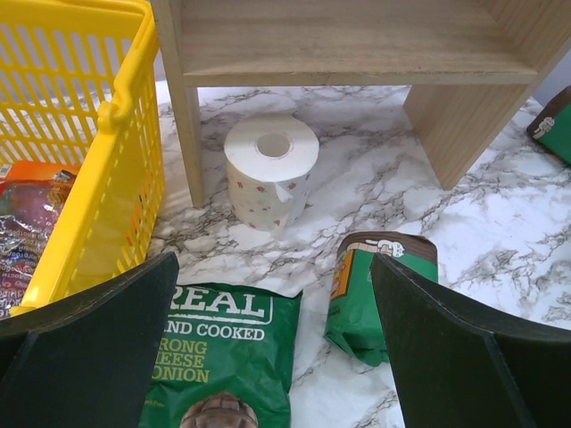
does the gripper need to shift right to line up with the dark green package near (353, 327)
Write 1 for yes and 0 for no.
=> 1
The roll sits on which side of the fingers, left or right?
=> Left.
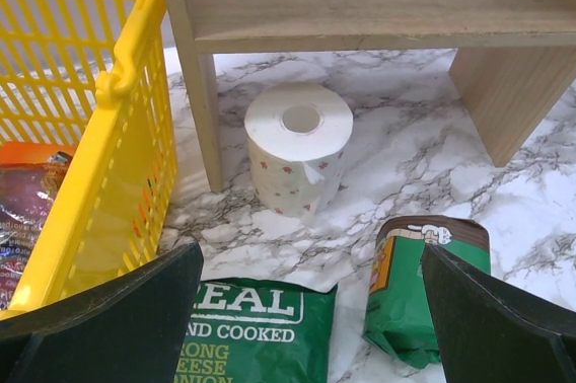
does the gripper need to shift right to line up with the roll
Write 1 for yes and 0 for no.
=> 0
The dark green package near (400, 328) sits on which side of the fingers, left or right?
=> Right.
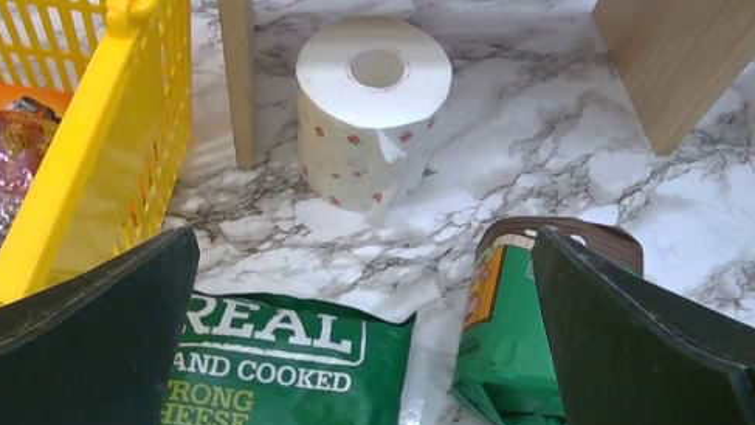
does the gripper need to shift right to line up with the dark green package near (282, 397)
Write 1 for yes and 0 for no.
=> 0
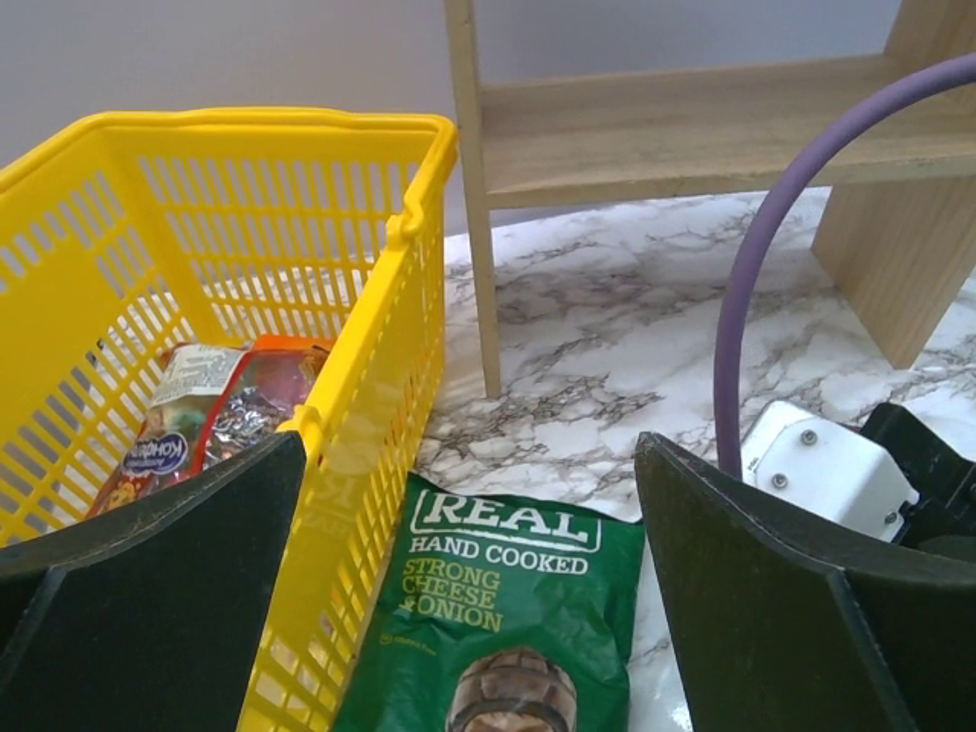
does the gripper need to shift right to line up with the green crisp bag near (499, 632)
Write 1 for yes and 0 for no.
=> 1
